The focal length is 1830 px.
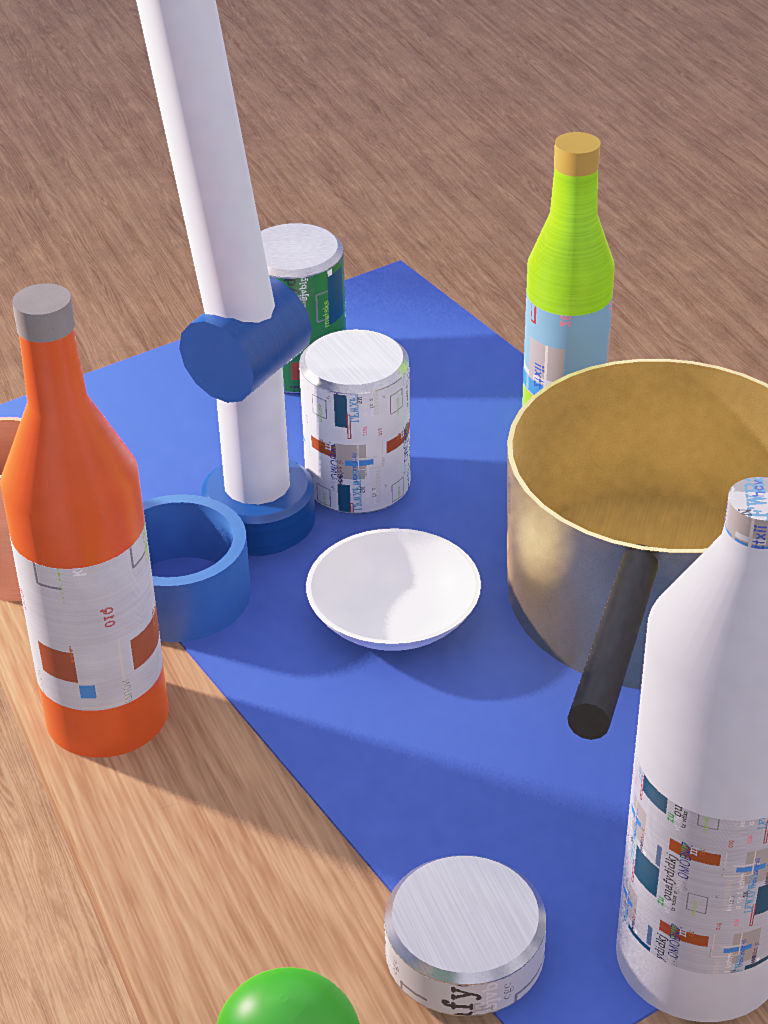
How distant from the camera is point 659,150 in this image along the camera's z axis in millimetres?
3387

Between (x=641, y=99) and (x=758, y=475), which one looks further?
(x=641, y=99)

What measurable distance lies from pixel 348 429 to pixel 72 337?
30.6 cm

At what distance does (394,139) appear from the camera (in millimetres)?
3439

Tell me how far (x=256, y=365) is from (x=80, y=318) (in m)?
1.893

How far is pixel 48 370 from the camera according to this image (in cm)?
95.6

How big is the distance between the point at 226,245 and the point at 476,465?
0.956 feet

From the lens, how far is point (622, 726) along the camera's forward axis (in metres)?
1.114

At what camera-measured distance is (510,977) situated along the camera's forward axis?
93.8cm

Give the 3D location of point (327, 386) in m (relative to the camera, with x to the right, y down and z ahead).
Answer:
(-0.037, -0.083, 1.212)

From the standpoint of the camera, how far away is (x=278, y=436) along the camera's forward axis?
1.208m

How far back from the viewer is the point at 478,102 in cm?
355.2

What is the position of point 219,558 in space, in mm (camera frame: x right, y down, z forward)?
(-111, 31, 1234)

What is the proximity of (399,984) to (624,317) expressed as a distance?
2.101 metres

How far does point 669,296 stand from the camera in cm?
299.7

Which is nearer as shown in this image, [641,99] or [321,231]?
[321,231]

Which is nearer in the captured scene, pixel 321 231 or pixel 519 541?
pixel 519 541
